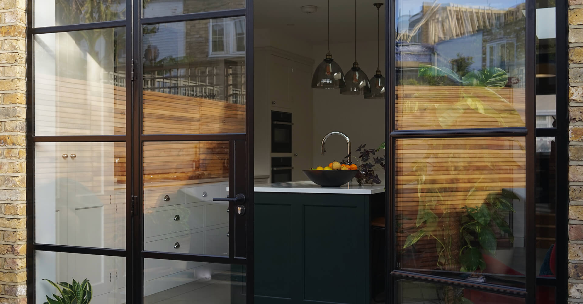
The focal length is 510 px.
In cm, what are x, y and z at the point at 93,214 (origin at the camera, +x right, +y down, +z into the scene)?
(-115, 36, 295)

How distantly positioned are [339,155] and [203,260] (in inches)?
195

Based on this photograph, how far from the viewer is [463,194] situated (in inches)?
89.7

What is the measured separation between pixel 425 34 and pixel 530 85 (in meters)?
0.52

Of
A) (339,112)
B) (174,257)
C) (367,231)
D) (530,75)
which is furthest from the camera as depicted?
(339,112)

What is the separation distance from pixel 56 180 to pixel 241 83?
1.33 metres

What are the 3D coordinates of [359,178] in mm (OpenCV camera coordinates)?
(580, 230, 4328)

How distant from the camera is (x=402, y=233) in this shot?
7.79ft

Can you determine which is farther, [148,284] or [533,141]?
[148,284]

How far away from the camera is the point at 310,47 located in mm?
7746

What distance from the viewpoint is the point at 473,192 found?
226 cm

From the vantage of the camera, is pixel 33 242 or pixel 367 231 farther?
pixel 367 231

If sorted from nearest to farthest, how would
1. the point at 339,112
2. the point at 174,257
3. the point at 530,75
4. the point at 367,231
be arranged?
the point at 530,75, the point at 174,257, the point at 367,231, the point at 339,112

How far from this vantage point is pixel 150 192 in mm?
2795

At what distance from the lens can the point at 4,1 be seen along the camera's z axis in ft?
9.96

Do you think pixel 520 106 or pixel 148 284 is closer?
pixel 520 106

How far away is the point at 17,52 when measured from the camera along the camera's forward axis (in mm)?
2994

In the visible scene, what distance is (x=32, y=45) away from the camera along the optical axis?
3064mm

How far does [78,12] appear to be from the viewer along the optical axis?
3010 millimetres

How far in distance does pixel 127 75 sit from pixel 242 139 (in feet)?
2.60

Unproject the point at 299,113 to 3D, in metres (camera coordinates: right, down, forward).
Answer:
(0.12, -0.57, 7.48)

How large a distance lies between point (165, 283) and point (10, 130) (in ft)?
4.30

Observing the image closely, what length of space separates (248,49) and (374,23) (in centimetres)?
422
